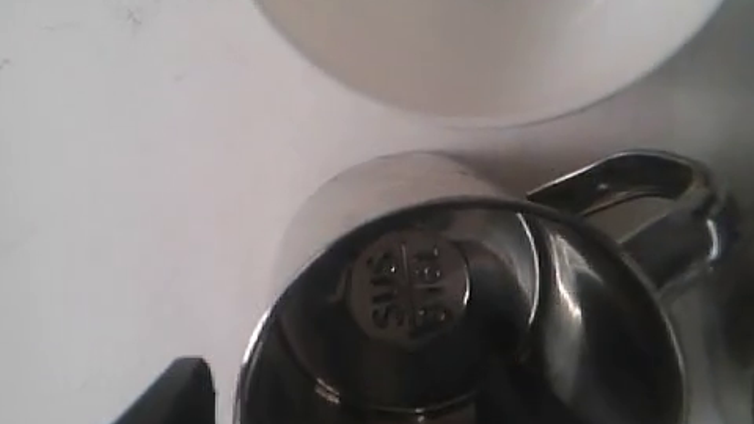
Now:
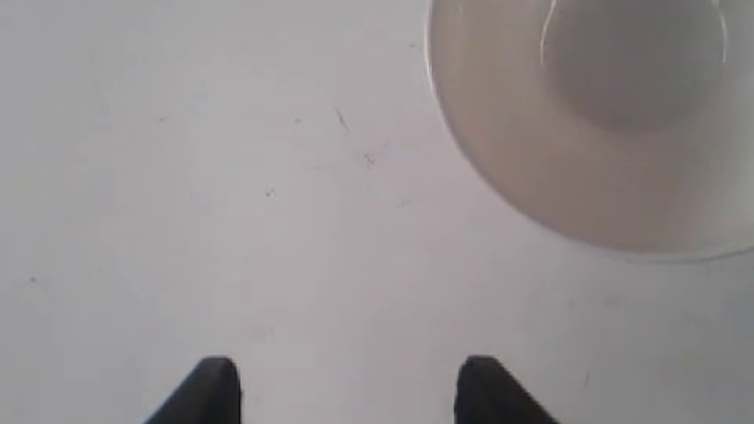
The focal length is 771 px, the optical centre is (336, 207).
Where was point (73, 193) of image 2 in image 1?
out of view
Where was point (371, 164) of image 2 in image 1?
[137, 20]
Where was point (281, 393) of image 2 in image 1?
[41, 317]
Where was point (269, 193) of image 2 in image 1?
[1, 62]
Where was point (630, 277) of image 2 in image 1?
[449, 148]
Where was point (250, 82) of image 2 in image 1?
out of view
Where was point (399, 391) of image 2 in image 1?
[191, 301]
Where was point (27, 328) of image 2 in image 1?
out of view
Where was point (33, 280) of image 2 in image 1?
out of view
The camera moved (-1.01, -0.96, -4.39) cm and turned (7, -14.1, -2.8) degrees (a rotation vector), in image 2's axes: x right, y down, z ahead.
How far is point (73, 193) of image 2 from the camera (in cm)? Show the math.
In image 1: out of view, so can't triangulate
Depth ≈ 27.3 cm
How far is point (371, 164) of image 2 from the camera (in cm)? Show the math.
In image 1: (137, 20)
Lens distortion: small
With the camera's turn undone = (137, 20) rotated by (-7, 14.1, 2.8) degrees = (340, 117)
Parallax in y = 117 - 164 = -47 px
Pixels from centre = 117 - 207 = -90 px
Depth = (focal length * move down - pixels from centre * move ahead) / parallax = (771 * (-0.96) - (-90) * (-4.39)) / (-47) = (-740.16 - 395.1) / (-47) = -1135.26 / (-47) = 24.2 cm
